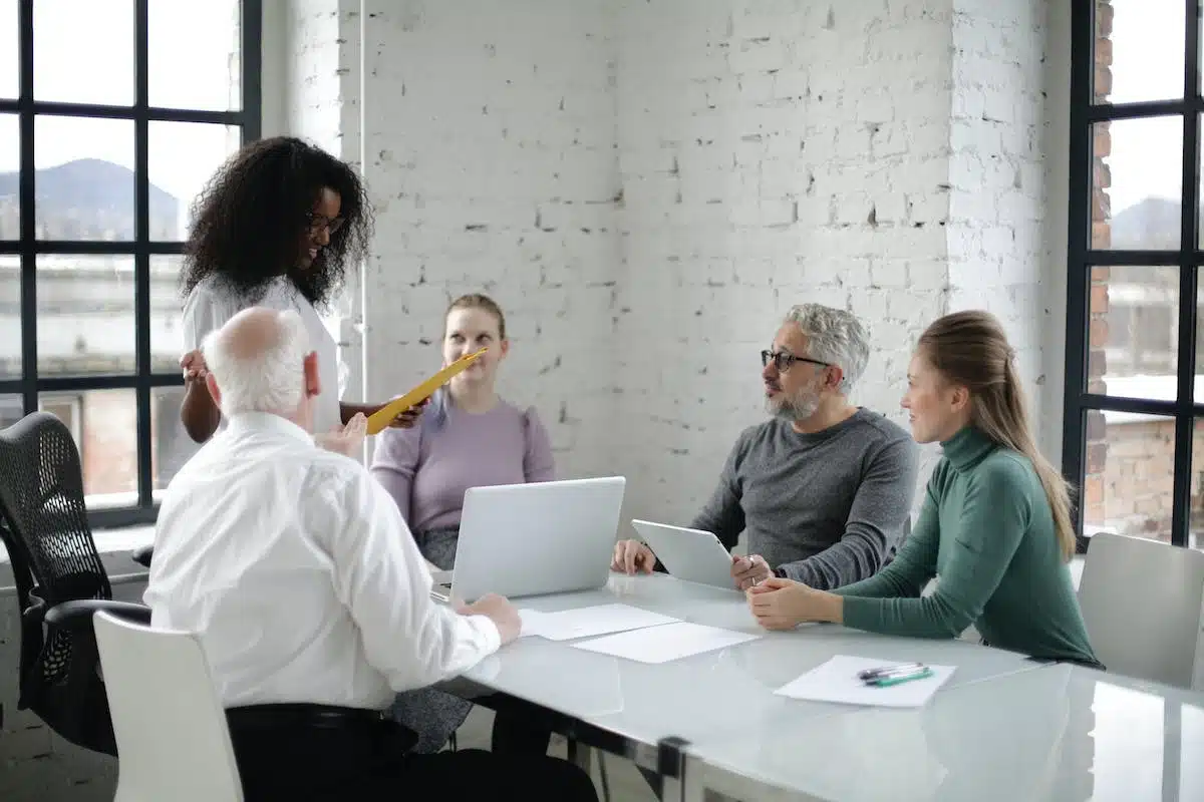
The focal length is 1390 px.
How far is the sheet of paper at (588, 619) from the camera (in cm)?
259.0
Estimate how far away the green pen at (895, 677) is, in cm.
215.7
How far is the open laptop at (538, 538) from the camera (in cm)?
274.4
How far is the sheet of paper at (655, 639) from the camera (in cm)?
243.0
